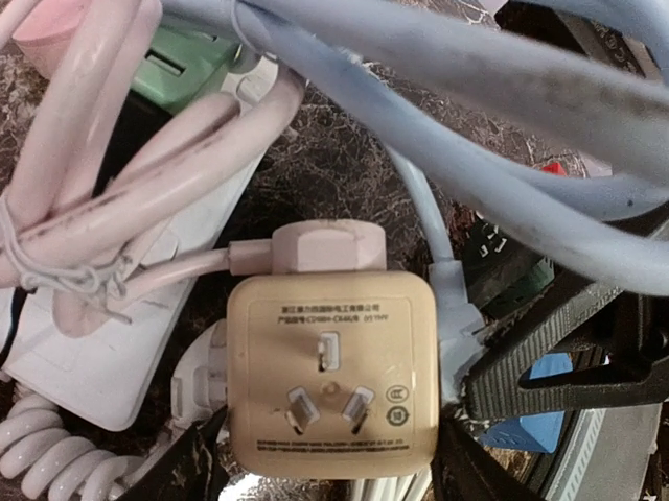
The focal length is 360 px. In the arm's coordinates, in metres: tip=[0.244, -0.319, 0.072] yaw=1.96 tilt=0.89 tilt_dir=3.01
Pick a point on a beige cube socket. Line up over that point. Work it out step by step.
Beige cube socket: at (332, 378)
Spot straight below the gripper: (334, 441)
Error right in the picture ~ -0.007 m
Error up in the picture ~ 0.019 m
Picture right, in the arm's axes = (cos(yaw), sin(yaw)) = (cos(1.96), sin(1.96)) = (-0.379, 0.925)
Picture up, in the arm's axes = (-sin(yaw), cos(yaw)) = (-0.925, -0.379)
Move = error right * picture right + error up * picture up = -0.007 * (-0.379, 0.925) + 0.019 * (-0.925, -0.379) = (-0.015, -0.014) m
Goal = tip + move = (0.244, -0.319) + (-0.015, -0.014) = (0.229, -0.333) m
Distance to move = sqrt((-0.015)**2 + (-0.014)**2) = 0.021 m
Lined up already (within 0.02 m)? 0.021 >= 0.02, so no
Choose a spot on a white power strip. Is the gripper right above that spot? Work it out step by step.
White power strip: at (96, 375)
Spot straight below the gripper: (334, 441)
Error right in the picture ~ -0.066 m
Error up in the picture ~ 0.015 m
Picture right, in the arm's axes = (cos(yaw), sin(yaw)) = (cos(1.96), sin(1.96)) = (-0.379, 0.925)
Picture up, in the arm's axes = (-sin(yaw), cos(yaw)) = (-0.925, -0.379)
Move = error right * picture right + error up * picture up = -0.066 * (-0.379, 0.925) + 0.015 * (-0.925, -0.379) = (0.011, -0.067) m
Goal = tip + move = (0.244, -0.319) + (0.011, -0.067) = (0.255, -0.386) m
Distance to move = sqrt(0.011**2 + (-0.067)**2) = 0.068 m
Lined up (within 0.02 m)? 0.068 >= 0.02, so no
